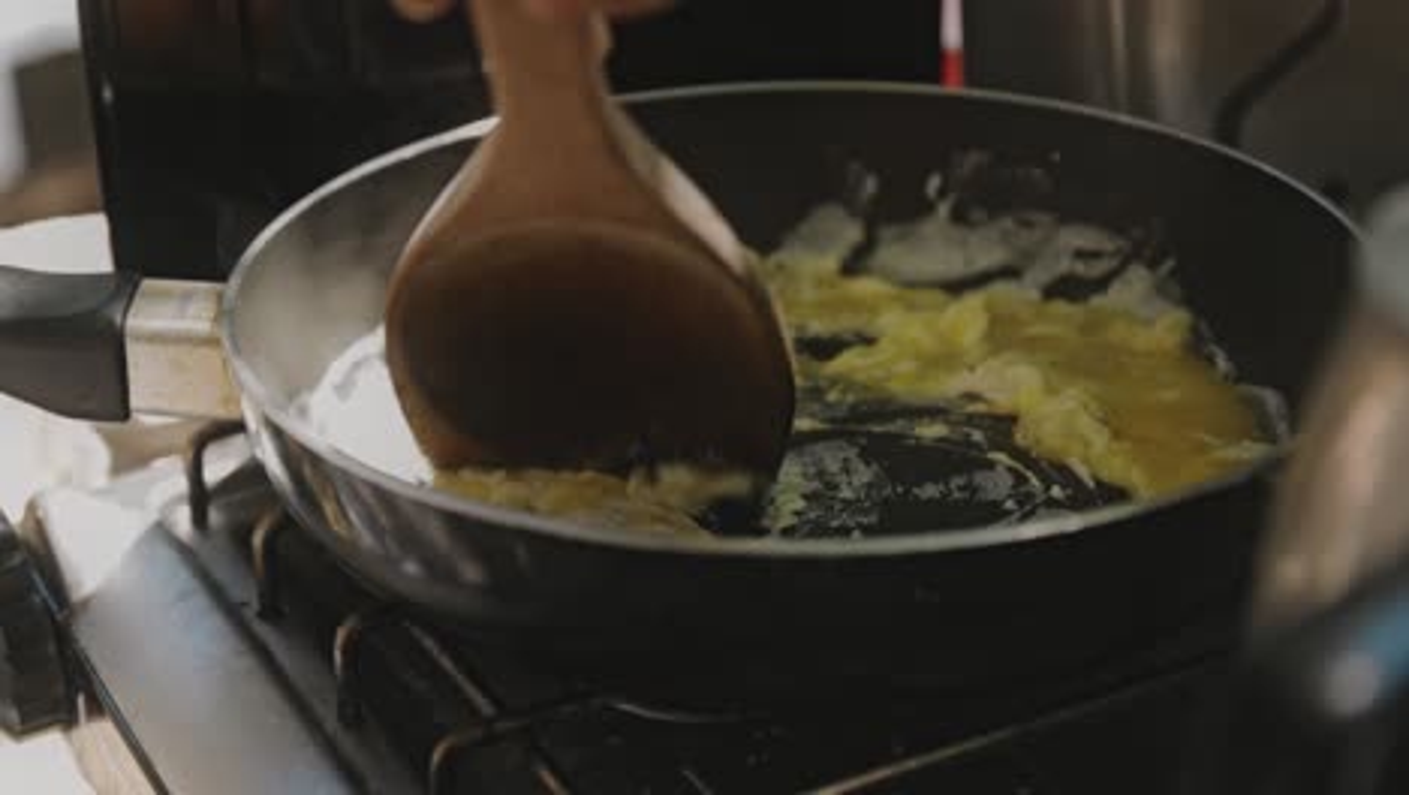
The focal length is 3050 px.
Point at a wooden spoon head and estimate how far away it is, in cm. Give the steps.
Position in the image: (585, 353)
Endpoints: (386, 329), (790, 374)
Size in the image = √((790 − 386)² + (374 − 329)²) = 406 px
Real size ≈ 9.2 cm
Depth = focal length × real size / size in the image = 3050 × 9.2 / 406 = 69.1 cm
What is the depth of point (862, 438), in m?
0.765
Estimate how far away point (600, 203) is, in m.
0.673
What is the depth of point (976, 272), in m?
0.847
